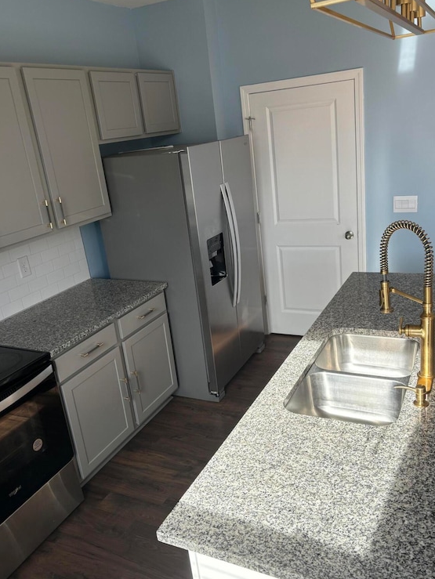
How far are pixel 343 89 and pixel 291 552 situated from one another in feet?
10.9

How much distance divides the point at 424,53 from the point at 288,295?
6.61ft

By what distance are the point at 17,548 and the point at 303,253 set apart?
2850 mm

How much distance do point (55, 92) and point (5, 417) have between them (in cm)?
170

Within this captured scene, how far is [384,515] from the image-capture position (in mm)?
1134

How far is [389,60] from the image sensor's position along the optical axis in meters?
3.46

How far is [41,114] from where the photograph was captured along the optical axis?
268cm

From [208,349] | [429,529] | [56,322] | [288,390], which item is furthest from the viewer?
[208,349]

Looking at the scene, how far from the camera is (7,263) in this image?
2.93 m

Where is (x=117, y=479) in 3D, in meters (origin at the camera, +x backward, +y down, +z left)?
(-2.82, 1.05, 0.55)

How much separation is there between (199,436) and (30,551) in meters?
1.14

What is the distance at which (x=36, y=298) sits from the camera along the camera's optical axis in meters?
3.14

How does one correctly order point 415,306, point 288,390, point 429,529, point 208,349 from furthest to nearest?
point 208,349 > point 415,306 > point 288,390 > point 429,529

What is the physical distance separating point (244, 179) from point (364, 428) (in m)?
2.60

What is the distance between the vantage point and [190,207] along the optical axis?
10.3 feet

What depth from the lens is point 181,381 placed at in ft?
11.8

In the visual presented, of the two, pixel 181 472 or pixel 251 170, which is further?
pixel 251 170

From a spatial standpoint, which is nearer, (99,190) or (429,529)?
(429,529)

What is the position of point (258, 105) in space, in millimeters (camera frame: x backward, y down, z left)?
(-3931, -1403, -311)

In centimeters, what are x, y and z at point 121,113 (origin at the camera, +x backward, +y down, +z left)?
(-331, -113, 62)

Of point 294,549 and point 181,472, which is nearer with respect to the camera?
point 294,549

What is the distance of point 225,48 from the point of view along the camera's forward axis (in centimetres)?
391

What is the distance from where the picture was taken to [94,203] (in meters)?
3.16
